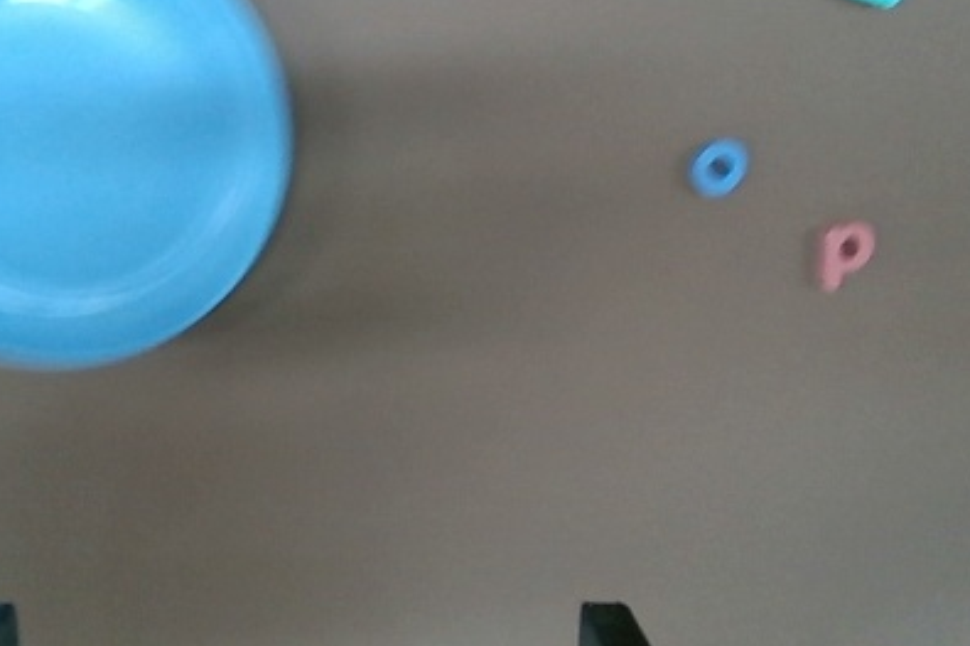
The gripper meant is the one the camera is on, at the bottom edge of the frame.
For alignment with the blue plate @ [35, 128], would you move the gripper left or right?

Left

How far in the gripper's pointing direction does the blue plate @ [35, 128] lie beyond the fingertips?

Approximately 0.249 m

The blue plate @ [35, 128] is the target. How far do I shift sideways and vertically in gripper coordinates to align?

Left: 0.129 m / up: 0.098 m

